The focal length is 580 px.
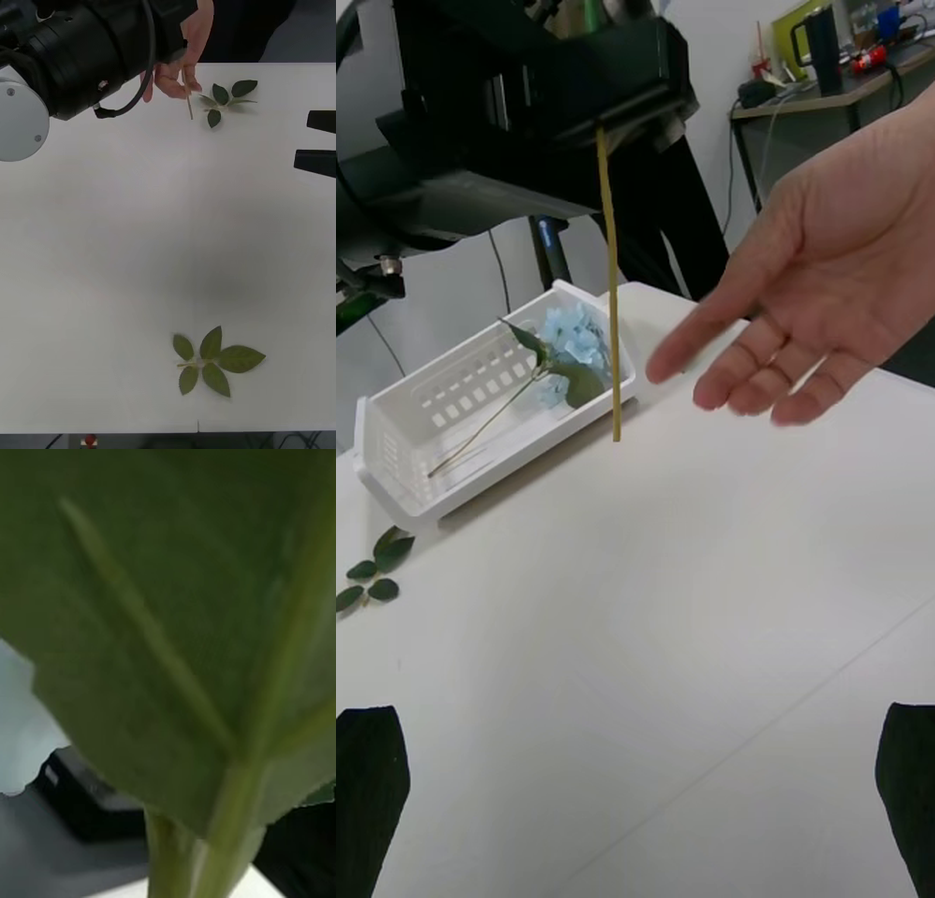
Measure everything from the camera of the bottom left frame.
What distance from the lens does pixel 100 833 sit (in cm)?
224.6

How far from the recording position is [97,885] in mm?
2025

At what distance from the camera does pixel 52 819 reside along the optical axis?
224.2 cm

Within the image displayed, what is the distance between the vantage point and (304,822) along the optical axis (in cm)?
142.3

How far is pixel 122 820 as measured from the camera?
7.534 feet
